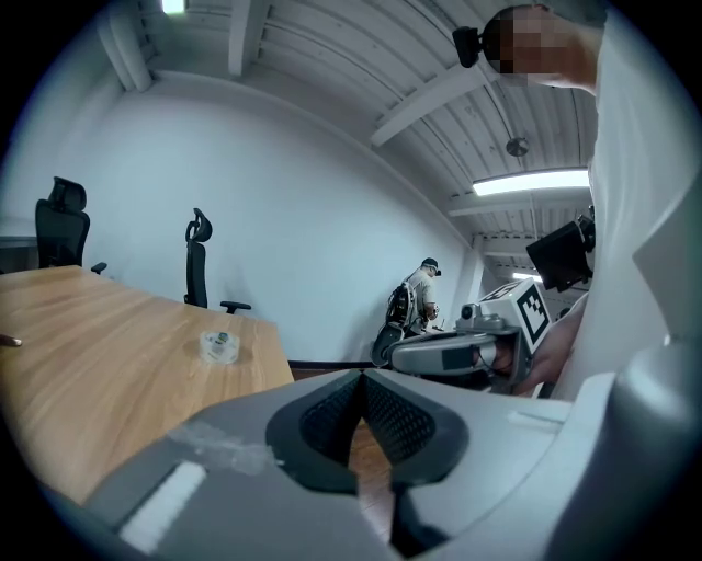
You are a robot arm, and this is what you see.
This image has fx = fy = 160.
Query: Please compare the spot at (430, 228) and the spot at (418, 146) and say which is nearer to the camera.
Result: The spot at (418, 146).
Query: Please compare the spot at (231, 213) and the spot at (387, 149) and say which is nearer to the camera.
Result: The spot at (231, 213).
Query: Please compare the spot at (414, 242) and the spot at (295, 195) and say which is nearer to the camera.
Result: The spot at (295, 195).
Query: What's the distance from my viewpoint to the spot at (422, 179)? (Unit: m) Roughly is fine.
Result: 1.9 m.
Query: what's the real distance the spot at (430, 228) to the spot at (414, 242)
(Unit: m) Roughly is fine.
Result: 0.4 m.
